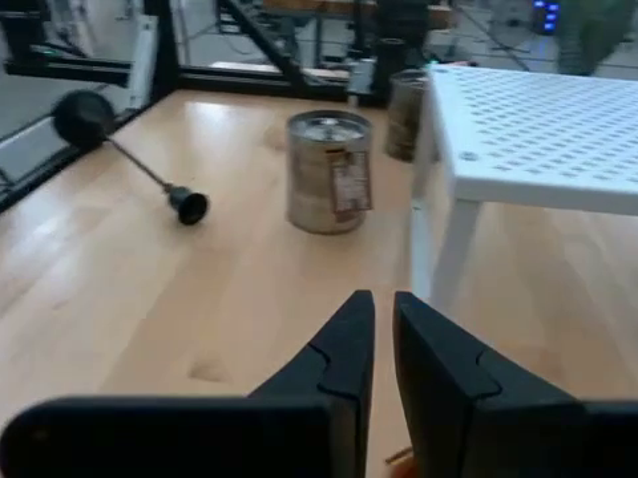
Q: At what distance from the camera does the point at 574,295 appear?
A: 32.9 cm.
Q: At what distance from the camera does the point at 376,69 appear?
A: Around 67.6 cm.
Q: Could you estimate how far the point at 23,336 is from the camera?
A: The depth is 29.3 cm.
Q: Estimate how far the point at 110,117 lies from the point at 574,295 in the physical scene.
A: That's roughly 53.3 cm.
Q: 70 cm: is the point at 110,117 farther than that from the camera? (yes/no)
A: no
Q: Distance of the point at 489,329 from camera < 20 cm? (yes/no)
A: no
